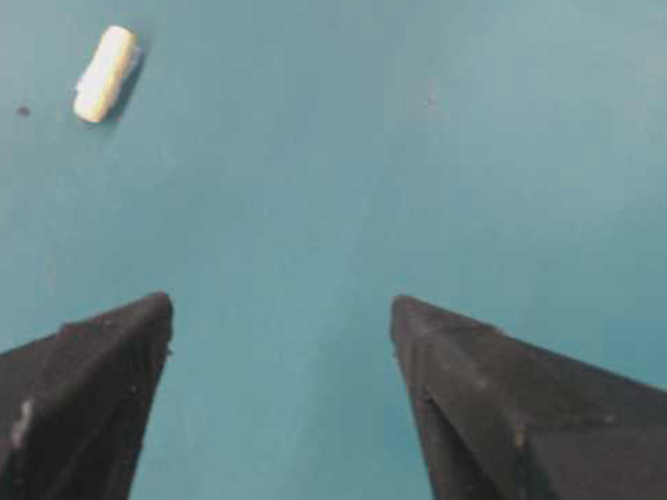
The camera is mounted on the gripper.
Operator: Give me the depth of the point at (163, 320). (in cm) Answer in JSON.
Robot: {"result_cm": 14.7}
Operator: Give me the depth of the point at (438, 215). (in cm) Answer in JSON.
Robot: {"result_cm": 23.3}
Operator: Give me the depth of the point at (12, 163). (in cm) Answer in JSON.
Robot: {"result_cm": 21.4}
